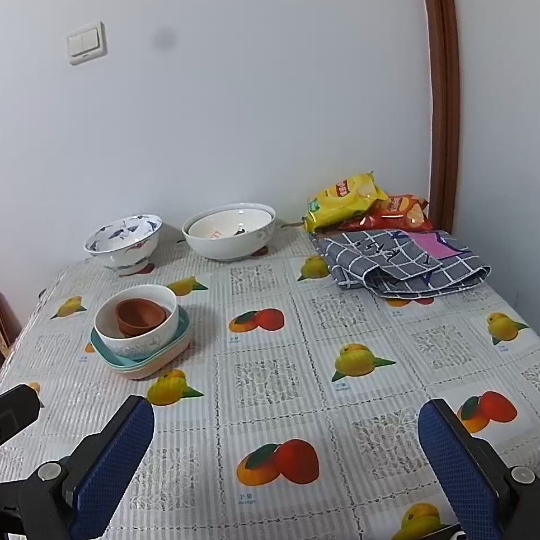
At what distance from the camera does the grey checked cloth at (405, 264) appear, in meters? Roughly 0.566 m.
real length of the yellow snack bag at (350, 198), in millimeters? Roughly 164 mm.
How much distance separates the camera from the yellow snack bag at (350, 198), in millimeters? Roughly 678 mm.
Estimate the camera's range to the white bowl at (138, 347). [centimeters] Roughly 40.1 cm.
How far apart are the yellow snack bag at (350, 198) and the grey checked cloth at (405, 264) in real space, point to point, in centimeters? Roughly 20.1 cm.
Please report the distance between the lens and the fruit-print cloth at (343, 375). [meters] Roughly 0.416 m.
